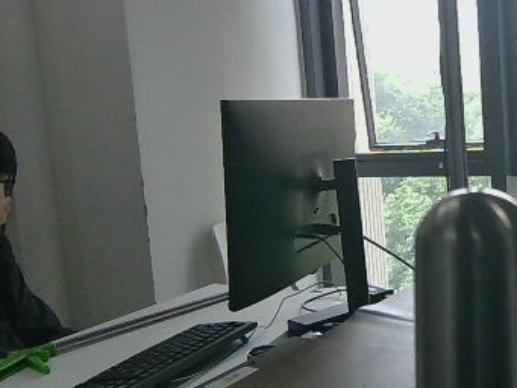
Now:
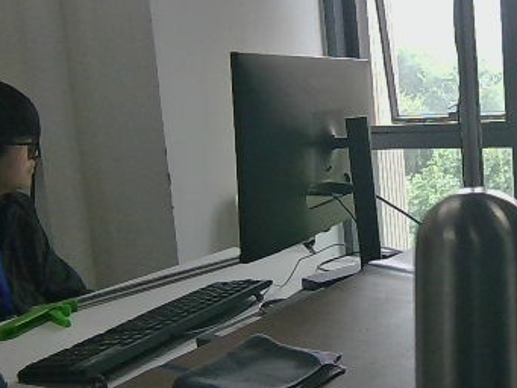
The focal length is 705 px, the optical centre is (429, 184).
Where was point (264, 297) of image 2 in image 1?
[250, 341]
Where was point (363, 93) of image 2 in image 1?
[347, 131]
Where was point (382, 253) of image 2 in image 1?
[371, 295]
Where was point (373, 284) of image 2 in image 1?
[365, 332]
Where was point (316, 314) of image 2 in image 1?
[309, 368]
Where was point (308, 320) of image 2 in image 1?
[302, 375]
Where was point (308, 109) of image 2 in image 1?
[296, 152]
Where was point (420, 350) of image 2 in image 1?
on the gripper
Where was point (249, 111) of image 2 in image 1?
[239, 157]
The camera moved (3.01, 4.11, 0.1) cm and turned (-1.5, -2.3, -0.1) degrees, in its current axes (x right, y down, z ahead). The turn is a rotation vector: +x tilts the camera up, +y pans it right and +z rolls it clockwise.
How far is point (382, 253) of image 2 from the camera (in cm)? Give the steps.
Same point in image 1: (371, 295)
Lens distortion: small
Without the rotation = (371, 295) rotated by (1.5, 2.3, 0.1) degrees = (399, 276)
Parallax in y = 276 − 253 = 23 px
Pixels from centre = 276 − 184 = 92 px
Depth = (focal length × move down − pixels from centre × move ahead) ÷ parallax = (705 × 4.11 − 92 × 0.1) ÷ 23 = (2897.55 − 9.2) ÷ 23 = 2888.35 ÷ 23 = 125.6 cm
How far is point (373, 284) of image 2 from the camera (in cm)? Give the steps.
Same point in image 1: (365, 332)
Lens distortion: small
Without the rotation = (365, 332) rotated by (1.5, 2.3, 0.1) degrees = (393, 312)
Parallax in y = 312 − 284 = 28 px
Pixels from centre = 312 − 184 = 128 px
Depth = (focal length × move down − pixels from centre × move ahead) ÷ parallax = (705 × 4.11 − 128 × 0.1) ÷ 28 = (2897.55 − 12.8) ÷ 28 = 2884.75 ÷ 28 = 103.0 cm
